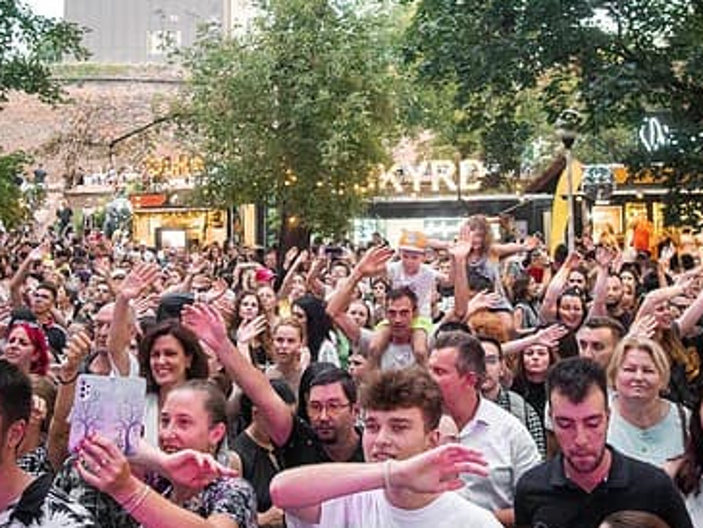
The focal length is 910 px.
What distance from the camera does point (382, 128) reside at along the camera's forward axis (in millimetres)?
19857

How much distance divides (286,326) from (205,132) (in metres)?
14.0

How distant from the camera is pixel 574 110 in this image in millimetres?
17345

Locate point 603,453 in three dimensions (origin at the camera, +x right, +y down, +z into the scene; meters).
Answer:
(1.02, 0.76, 3.89)

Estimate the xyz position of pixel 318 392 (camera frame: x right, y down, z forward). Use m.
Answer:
(-0.17, 0.63, 4.66)

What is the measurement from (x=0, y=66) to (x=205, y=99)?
7.33 meters

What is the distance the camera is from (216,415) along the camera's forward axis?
3.68 meters

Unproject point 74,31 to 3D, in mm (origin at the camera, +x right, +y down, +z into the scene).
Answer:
(-7990, -6665, 25165)

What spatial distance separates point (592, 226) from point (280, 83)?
15328 millimetres

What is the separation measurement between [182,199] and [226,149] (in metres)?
2.13

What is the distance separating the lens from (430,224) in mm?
32316

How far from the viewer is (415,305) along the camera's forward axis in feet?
25.5

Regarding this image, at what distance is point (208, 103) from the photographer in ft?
63.8

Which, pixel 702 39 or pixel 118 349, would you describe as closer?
pixel 118 349

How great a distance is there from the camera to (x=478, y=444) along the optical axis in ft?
15.6

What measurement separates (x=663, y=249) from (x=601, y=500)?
74.4 feet

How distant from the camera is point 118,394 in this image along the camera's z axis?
3.67m

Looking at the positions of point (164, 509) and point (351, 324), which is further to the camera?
point (351, 324)

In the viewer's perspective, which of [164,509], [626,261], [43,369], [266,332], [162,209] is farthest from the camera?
[162,209]

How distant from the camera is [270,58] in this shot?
18.8 meters

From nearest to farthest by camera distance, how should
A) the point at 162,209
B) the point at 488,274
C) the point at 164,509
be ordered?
the point at 164,509, the point at 488,274, the point at 162,209

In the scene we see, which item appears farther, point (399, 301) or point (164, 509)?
point (399, 301)

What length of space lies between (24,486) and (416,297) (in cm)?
588
